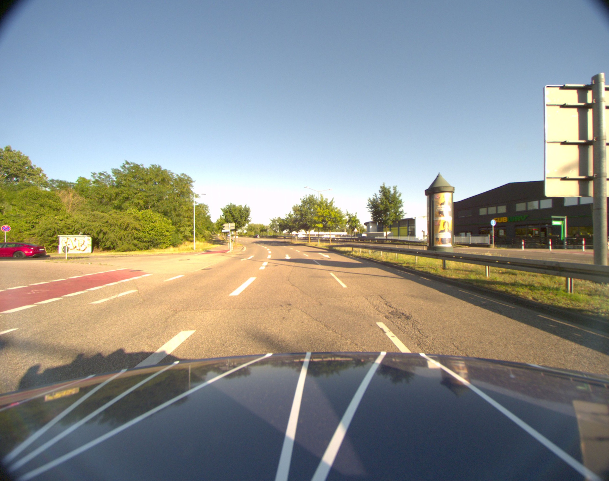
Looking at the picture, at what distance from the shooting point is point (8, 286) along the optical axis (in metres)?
8.61

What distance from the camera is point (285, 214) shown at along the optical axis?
57.8 metres

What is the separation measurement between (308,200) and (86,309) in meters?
39.7

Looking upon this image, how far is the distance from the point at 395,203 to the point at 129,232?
3824 centimetres

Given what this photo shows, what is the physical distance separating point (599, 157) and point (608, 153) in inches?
29.1

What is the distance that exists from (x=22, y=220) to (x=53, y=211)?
3312 mm

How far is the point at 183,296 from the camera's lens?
6.91 m

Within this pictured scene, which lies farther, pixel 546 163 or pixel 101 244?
pixel 101 244

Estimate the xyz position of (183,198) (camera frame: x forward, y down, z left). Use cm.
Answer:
(4324, -803, 2334)

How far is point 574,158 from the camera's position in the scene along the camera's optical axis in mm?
5791

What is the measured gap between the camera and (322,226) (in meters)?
33.9

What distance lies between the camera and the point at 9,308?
5.95 meters

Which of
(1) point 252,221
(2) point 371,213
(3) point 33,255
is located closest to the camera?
(3) point 33,255

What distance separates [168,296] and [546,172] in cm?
1131

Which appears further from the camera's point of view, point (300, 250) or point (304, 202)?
point (304, 202)

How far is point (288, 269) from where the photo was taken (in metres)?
12.3

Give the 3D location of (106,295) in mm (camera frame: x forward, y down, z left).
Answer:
(7108, 1749, 6222)

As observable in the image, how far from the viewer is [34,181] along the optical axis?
54.6 m

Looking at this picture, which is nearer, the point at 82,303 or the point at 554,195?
the point at 554,195

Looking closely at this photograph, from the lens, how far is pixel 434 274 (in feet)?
26.9

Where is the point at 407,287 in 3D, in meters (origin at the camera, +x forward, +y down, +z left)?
(7.09, 1.51, -3.37)

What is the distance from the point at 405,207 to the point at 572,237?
58.9ft

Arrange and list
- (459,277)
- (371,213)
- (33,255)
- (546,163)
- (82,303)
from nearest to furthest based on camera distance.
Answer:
(546,163) < (82,303) < (459,277) < (33,255) < (371,213)
